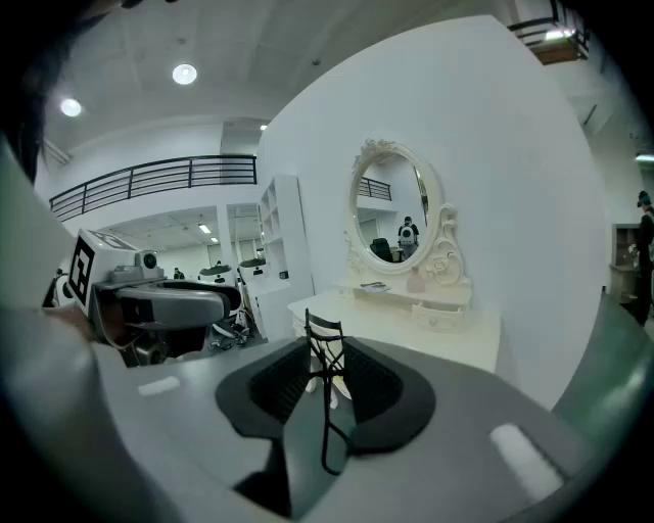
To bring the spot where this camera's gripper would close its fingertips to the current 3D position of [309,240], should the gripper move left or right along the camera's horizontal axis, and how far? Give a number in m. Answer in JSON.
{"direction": "left", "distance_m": 0.184}

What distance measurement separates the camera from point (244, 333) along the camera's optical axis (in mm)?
1843

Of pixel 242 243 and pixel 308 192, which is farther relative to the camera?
pixel 242 243

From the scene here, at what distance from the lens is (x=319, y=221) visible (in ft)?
4.363

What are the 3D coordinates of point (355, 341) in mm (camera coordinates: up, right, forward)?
(-55, 19, 98)

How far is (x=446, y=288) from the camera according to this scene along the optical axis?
53.3 centimetres

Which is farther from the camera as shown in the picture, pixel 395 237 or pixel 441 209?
pixel 395 237

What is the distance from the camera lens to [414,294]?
0.559 meters

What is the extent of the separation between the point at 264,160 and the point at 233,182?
1.089m

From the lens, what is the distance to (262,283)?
1.852m

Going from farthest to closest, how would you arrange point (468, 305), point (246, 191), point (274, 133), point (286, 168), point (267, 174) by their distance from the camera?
point (246, 191)
point (267, 174)
point (274, 133)
point (286, 168)
point (468, 305)

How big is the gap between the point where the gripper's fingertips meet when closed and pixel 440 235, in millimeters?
635

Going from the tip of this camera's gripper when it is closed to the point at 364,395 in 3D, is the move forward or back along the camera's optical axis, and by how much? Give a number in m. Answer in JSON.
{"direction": "back", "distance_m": 0.030}

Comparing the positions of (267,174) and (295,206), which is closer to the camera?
(295,206)

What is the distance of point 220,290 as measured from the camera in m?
0.137

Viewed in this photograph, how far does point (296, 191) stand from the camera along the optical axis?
1538 millimetres

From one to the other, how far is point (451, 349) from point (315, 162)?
1.503 meters

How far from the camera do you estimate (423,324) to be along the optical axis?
457 millimetres

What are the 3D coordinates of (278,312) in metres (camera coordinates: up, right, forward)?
(-0.482, -0.470, 1.393)

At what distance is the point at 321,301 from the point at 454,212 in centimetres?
81.2

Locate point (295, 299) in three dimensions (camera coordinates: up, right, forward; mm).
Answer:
(-383, -320, 1496)

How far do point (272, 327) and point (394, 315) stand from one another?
117.0 cm

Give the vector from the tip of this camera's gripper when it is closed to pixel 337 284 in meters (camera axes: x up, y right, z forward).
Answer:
(-0.087, 0.066, 0.822)

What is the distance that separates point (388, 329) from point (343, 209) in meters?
0.805

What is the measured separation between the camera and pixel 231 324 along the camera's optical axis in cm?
197.5

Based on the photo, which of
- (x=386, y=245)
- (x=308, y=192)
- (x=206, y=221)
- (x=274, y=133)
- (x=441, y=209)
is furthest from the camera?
(x=206, y=221)

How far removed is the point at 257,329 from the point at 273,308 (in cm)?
102.0
